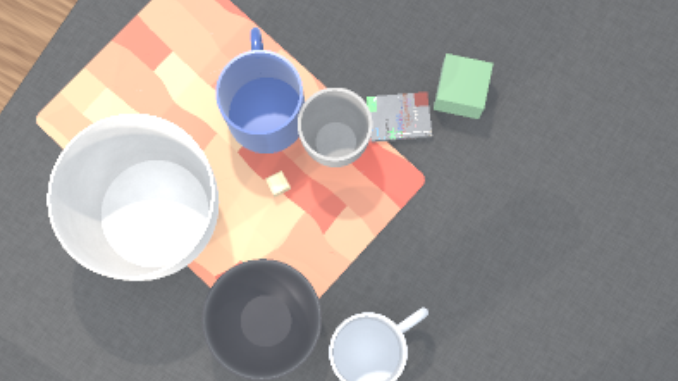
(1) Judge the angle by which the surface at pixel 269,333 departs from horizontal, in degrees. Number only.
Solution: 0
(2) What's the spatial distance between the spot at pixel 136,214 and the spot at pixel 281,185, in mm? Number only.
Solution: 161
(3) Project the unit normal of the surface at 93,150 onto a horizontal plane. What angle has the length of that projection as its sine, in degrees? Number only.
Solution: 84
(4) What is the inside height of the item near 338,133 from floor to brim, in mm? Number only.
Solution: 93
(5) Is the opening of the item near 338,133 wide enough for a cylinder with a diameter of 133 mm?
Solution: nope
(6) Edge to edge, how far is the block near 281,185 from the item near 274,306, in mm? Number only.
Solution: 77
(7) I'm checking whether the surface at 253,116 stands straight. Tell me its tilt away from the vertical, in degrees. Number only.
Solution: 90
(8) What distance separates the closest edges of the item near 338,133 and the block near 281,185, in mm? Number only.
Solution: 36
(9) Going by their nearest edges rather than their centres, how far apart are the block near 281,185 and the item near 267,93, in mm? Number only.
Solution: 24
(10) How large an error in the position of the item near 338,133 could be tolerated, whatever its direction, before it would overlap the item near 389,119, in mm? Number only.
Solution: 10
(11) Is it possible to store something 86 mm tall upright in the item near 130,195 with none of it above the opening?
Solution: yep
